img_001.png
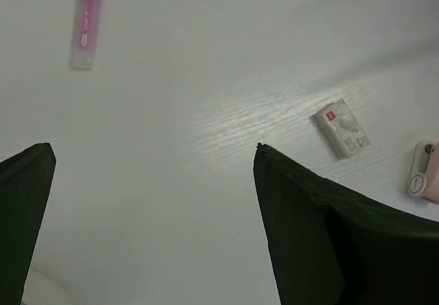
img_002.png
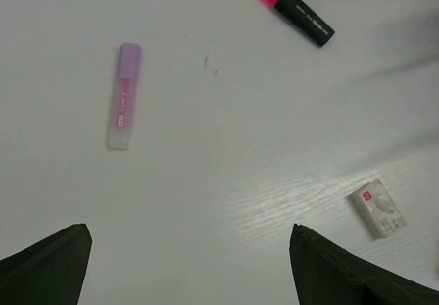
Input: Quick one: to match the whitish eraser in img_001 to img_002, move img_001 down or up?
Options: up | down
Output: down
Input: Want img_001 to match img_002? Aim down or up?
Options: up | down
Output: up
